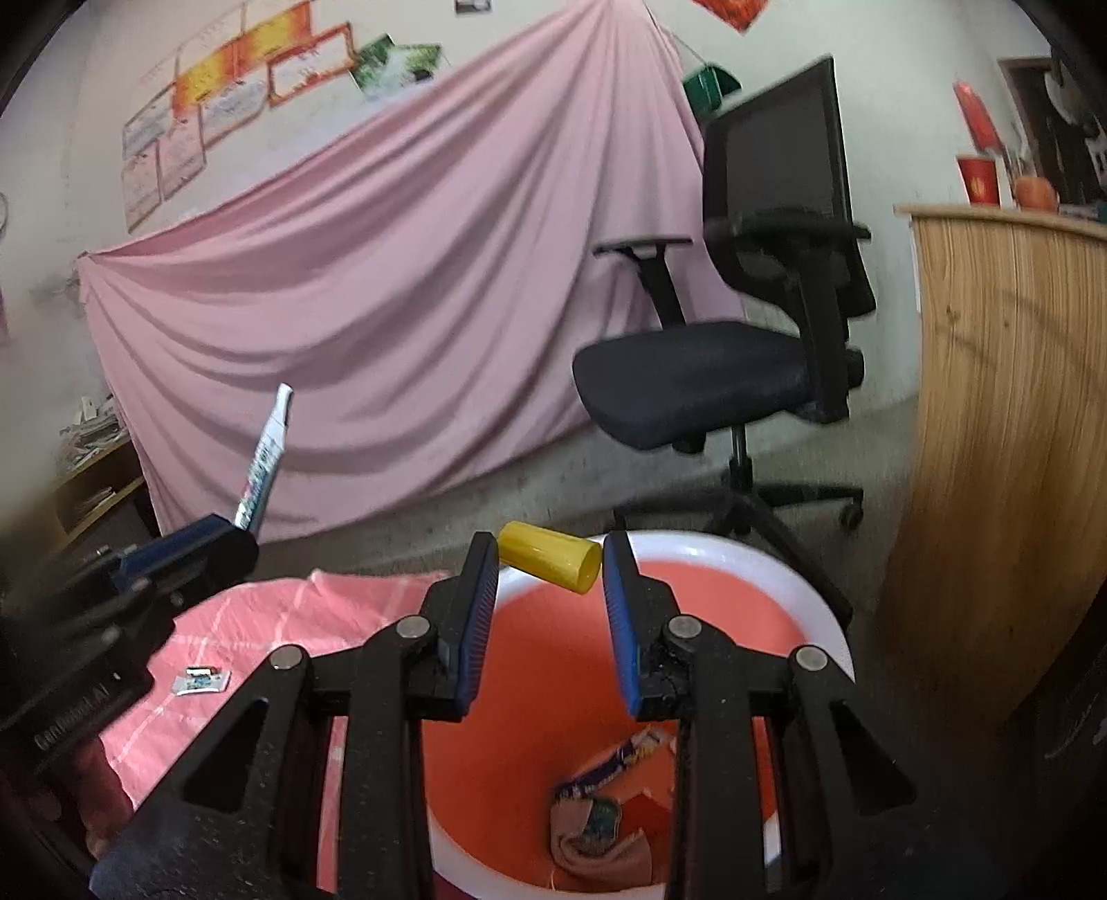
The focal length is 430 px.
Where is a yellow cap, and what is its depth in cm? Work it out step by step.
Position in the image: (566, 561)
Opposite edges: (540, 578), (556, 531)
Size in the image = √((556 - 540)² + (578 - 531)²) = 50 px
Actual size ≈ 1.4 cm
Distance from the camera = focal length · actual size / size in the image = 430 · 1.4 / 50 = 12.0 cm
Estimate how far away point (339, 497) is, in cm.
104.7
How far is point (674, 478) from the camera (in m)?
1.23
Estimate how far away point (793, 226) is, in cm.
34.7
